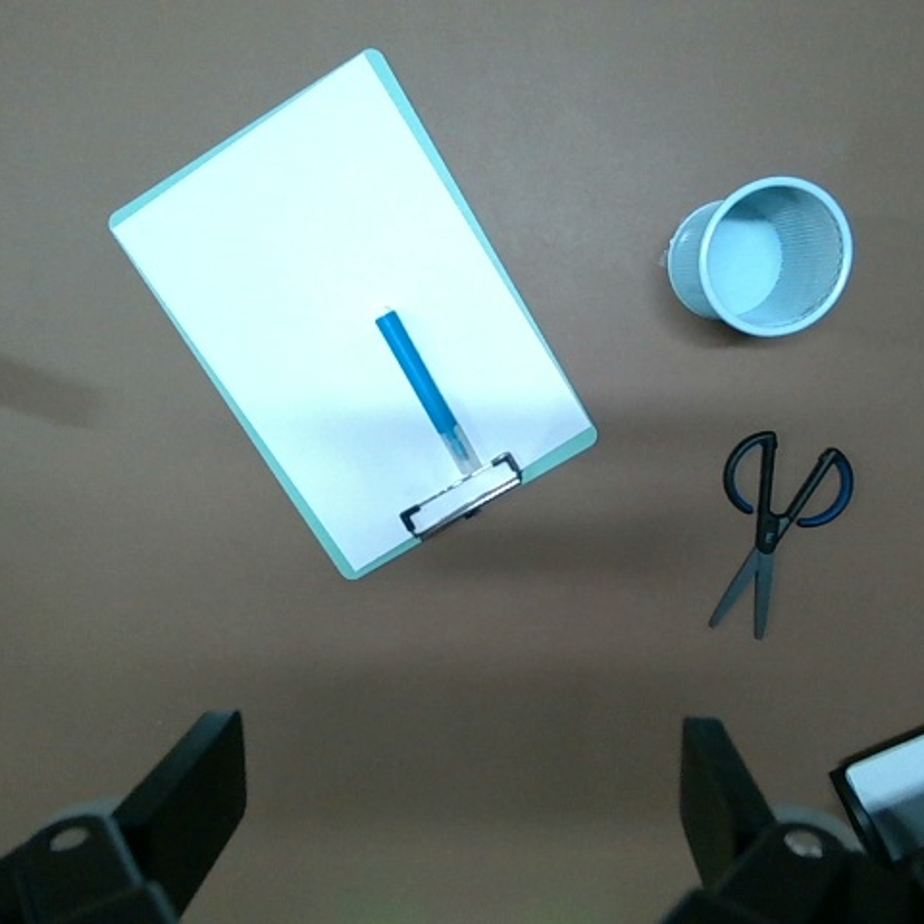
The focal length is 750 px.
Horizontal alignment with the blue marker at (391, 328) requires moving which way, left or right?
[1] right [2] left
[2]
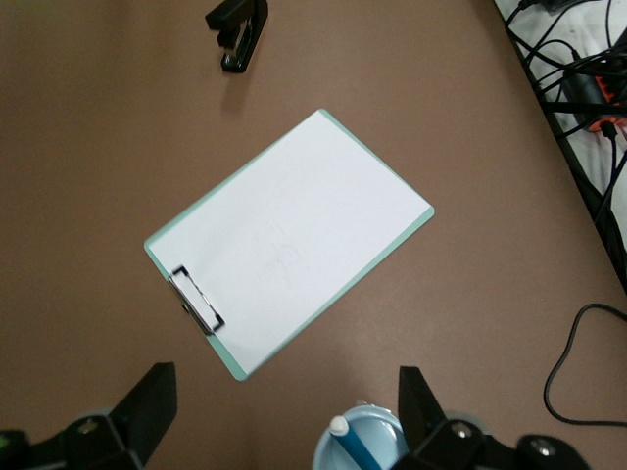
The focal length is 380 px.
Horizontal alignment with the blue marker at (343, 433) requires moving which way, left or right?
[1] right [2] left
[1]
